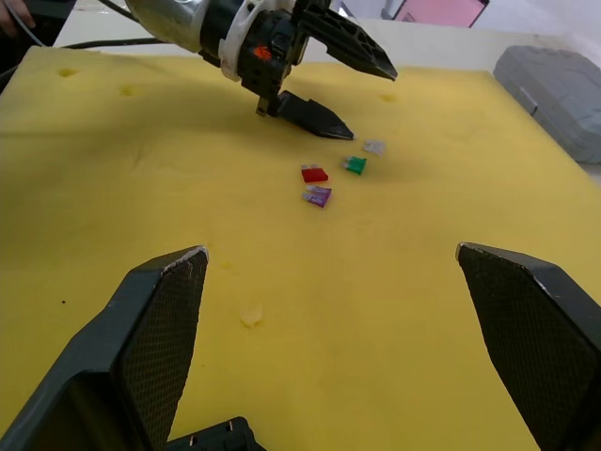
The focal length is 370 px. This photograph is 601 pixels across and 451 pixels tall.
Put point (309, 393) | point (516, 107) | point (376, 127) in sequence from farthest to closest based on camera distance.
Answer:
point (516, 107) → point (376, 127) → point (309, 393)

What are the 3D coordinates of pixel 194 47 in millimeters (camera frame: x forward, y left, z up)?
(295, 85, 143)

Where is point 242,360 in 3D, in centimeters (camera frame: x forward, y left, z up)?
(18.7, 2.9, -6.8)

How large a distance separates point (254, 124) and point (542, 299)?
289mm

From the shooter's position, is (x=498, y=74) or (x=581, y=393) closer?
(x=581, y=393)

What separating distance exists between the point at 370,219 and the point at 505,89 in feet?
1.097

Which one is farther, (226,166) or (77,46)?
(77,46)

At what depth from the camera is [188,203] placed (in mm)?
253

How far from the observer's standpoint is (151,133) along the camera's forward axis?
0.978ft

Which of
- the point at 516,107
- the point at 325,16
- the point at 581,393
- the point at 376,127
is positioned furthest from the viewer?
the point at 516,107

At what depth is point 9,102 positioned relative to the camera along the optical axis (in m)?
0.301

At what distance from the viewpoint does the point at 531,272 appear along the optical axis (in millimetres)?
74

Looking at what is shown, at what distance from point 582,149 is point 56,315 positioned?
1.685 ft

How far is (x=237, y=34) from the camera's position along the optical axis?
27.2 centimetres

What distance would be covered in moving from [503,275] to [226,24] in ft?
0.895

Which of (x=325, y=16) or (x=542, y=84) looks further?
(x=542, y=84)

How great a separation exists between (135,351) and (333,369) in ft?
0.480

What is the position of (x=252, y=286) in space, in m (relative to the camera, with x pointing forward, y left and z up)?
(0.217, 0.027, -0.035)

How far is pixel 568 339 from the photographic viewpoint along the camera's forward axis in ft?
0.207

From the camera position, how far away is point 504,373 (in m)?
0.083

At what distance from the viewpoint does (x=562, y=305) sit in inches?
2.58

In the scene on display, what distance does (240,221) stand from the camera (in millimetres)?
249
